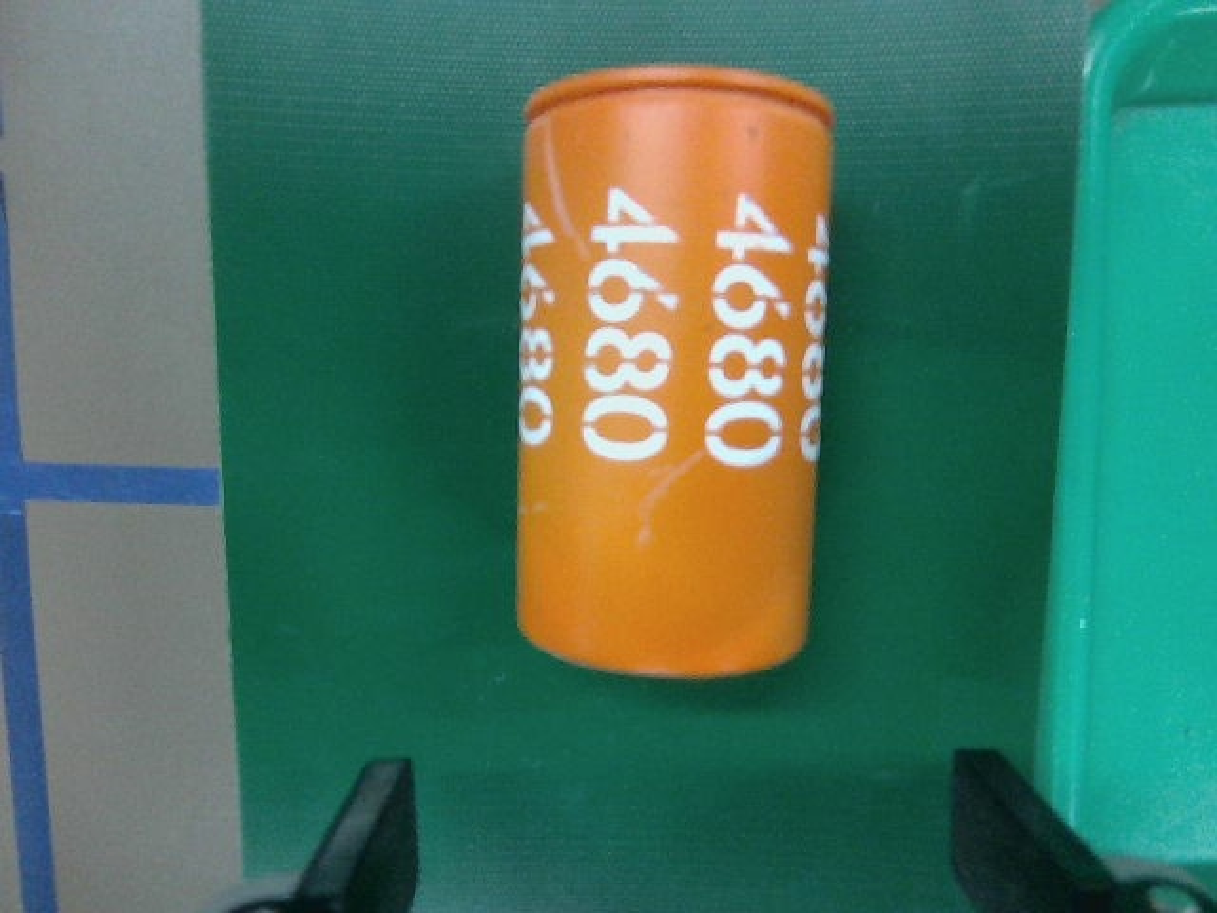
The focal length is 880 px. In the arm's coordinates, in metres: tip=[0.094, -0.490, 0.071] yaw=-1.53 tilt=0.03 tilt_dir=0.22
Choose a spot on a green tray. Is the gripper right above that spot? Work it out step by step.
Green tray: at (1130, 676)
Spot straight below the gripper: (675, 758)
Error right in the image ~ 0.123 m
Error up in the image ~ -0.008 m (measured in the arm's xy plane; from this camera angle, the point appears above the landing spot)
Image right, in the arm's axes = (cos(yaw), sin(yaw)) = (cos(-1.53), sin(-1.53)) = (0.041, -0.999)
Image up, in the arm's axes = (-sin(yaw), cos(yaw)) = (0.999, 0.041)
Move = error right * image right + error up * image up = 0.123 * (0.041, -0.999) + (-0.008) * (0.999, 0.041) = (-0.003, -0.123) m
New position = tip + move = (0.094, -0.490) + (-0.003, -0.123) = (0.091, -0.613) m
Distance to move = sqrt((-0.003)**2 + (-0.123)**2) = 0.123 m
Lined up (within 0.02 m)? 0.123 >= 0.02, so no
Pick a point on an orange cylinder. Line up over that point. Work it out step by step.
Orange cylinder: at (674, 299)
Spot straight below the gripper: (675, 758)
Error right in the image ~ -0.002 m
Error up in the image ~ 0.082 m
Image right, in the arm's axes = (cos(yaw), sin(yaw)) = (cos(-1.53), sin(-1.53)) = (0.041, -0.999)
Image up, in the arm's axes = (-sin(yaw), cos(yaw)) = (0.999, 0.041)
Move = error right * image right + error up * image up = -0.002 * (0.041, -0.999) + 0.082 * (0.999, 0.041) = (0.082, 0.005) m
New position = tip + move = (0.094, -0.490) + (0.082, 0.005) = (0.176, -0.485) m
Distance to move = sqrt(0.082**2 + 0.005**2) = 0.082 m
Already lined up (within 0.02 m)? 0.082 >= 0.02, so no
